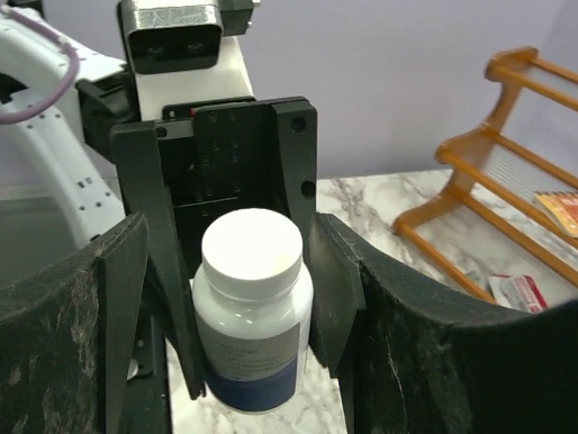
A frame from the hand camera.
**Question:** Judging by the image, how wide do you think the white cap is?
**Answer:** The breadth of the white cap is about 37 mm.

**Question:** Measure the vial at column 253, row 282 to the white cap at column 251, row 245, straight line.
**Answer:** From the vial at column 253, row 282 to the white cap at column 251, row 245 it is 17 mm.

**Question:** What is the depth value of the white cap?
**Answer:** The camera's distance to the white cap comes out to 169 mm.

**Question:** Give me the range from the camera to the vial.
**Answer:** The depth at the vial is 157 mm.

